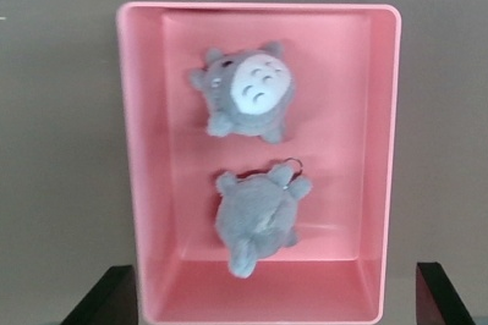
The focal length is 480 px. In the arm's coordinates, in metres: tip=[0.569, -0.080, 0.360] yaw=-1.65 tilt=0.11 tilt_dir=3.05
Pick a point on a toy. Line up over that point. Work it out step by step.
Toy: at (246, 86)
Going straight down, the gripper lands at: (293, 86)
Error right in the picture ≈ -0.044 m
Error up in the picture ≈ 0.007 m
Picture right, in the arm's axes = (cos(yaw), sin(yaw)) = (cos(-1.65), sin(-1.65)) = (-0.079, -0.997)
Picture up, in the arm's axes = (-sin(yaw), cos(yaw)) = (0.997, -0.079)
Move = error right · picture right + error up · picture up = -0.044 · (-0.079, -0.997) + 0.007 · (0.997, -0.079) = (0.010, 0.043) m
New position = tip + move = (0.569, -0.080) + (0.010, 0.043) = (0.579, -0.037) m
Distance to move = √(0.010² + 0.043²) = 0.044 m
Lined up before moving (within 0.02 m)? 0.044 ≥ 0.02, so no
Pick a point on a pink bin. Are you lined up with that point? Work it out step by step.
Pink bin: at (322, 281)
Going straight down, the gripper lands at: (293, 86)
Error right in the picture ≈ 0.028 m
Error up in the picture ≈ -0.229 m
Picture right, in the arm's axes = (cos(yaw), sin(yaw)) = (cos(-1.65), sin(-1.65)) = (-0.079, -0.997)
Picture up, in the arm's axes = (-sin(yaw), cos(yaw)) = (0.997, -0.079)
Move = error right · picture right + error up · picture up = 0.028 · (-0.079, -0.997) + (-0.229) · (0.997, -0.079) = (-0.231, -0.010) m
New position = tip + move = (0.569, -0.080) + (-0.231, -0.010) = (0.338, -0.090) m
Distance to move = √((-0.231)² + (-0.010)²) = 0.231 m
Lined up (within 0.02 m)? 0.231 ≥ 0.02, so no
